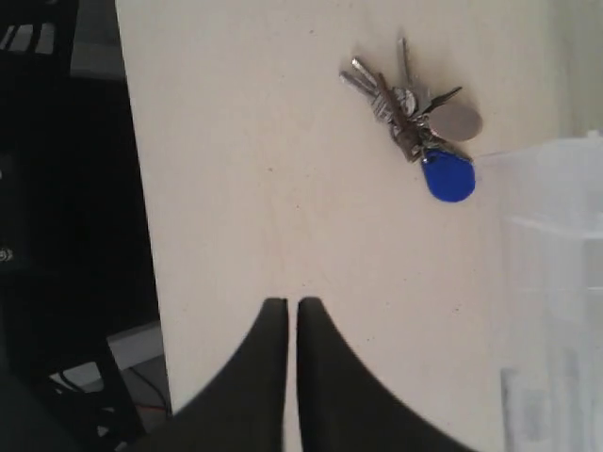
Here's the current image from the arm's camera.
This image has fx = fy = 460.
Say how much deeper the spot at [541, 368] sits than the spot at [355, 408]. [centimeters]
24.3 cm
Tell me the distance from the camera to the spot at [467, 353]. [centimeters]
31.4 cm
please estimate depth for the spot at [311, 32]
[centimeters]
31.5 cm
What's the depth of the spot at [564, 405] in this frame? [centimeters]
31.3 cm
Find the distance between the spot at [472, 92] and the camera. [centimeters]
31.3 cm
